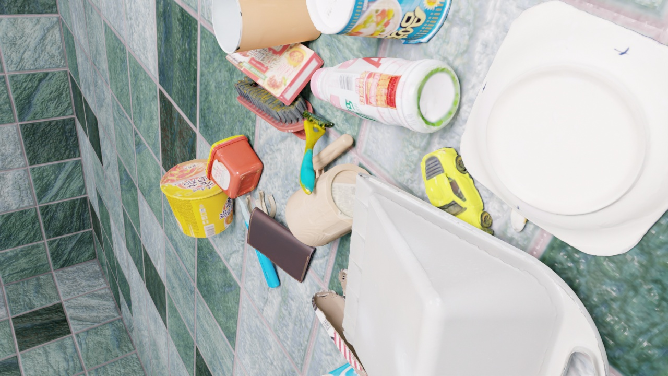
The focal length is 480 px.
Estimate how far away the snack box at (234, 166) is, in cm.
84.0
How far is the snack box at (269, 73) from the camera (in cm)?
66.0
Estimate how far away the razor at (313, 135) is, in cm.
59.4
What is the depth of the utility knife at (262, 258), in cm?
85.2
